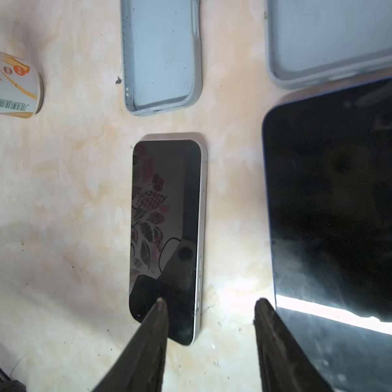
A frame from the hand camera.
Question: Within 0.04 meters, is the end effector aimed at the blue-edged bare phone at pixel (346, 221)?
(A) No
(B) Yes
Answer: A

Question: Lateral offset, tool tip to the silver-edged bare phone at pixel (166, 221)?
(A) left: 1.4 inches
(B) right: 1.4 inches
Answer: A

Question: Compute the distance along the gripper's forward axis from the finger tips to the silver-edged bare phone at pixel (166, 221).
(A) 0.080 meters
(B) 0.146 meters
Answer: A

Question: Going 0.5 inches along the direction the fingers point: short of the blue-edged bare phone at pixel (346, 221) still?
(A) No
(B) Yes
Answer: B

